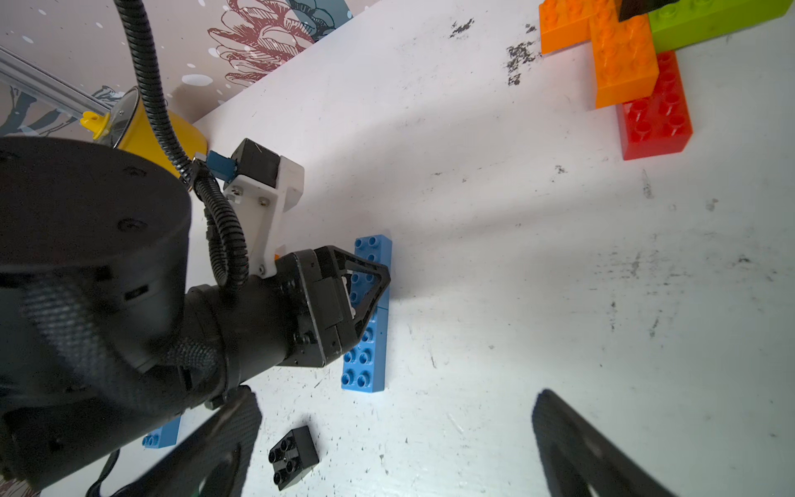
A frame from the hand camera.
Input: Do you know how far the fingertips are from the blue lego strip at 377,344 in meters?
Output: 0.143 meters
